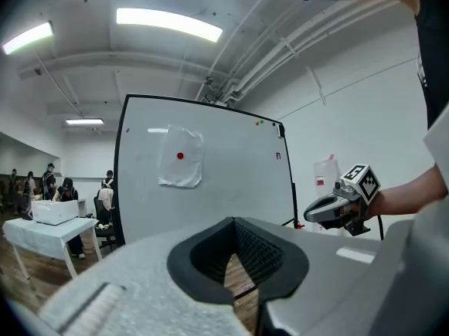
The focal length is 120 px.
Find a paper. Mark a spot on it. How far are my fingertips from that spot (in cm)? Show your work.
Where the fingertips would meet: pixel (241, 214), depth: about 11.0 cm
Paper: pixel (182, 152), depth: about 56.2 cm
Ahead = object depth - fingertip depth = 56.2 - 11.0 = 45.2 cm
Right of the fingertips: about -26.4 cm
Down from the fingertips: about -9.7 cm
Total distance = sqrt(ahead^2 + right^2 + down^2) = sqrt(45.2^2 + (-26.4)^2 + (-9.7)^2) = 53.2 cm
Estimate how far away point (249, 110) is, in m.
2.419
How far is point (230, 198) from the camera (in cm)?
64.7
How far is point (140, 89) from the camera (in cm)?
211.2
